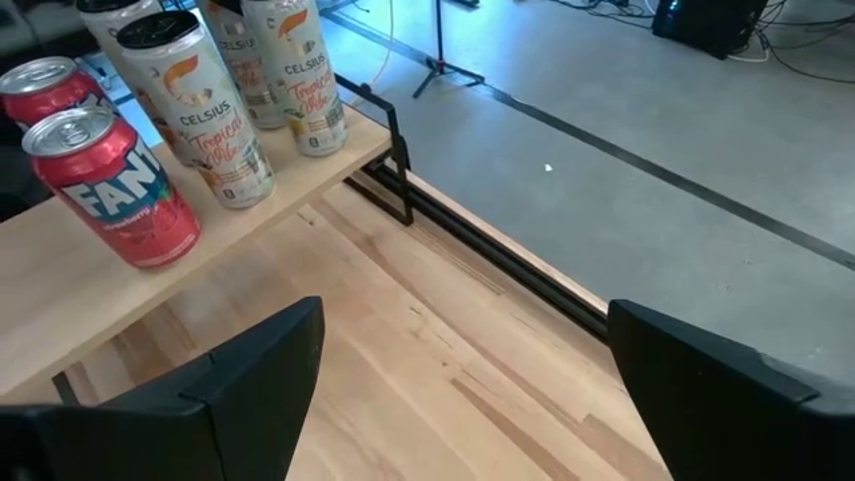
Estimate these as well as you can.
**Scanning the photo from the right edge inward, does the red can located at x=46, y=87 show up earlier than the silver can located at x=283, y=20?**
no

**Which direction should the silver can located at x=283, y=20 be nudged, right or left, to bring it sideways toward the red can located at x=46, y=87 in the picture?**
left

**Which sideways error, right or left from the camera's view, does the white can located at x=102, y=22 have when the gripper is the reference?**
left

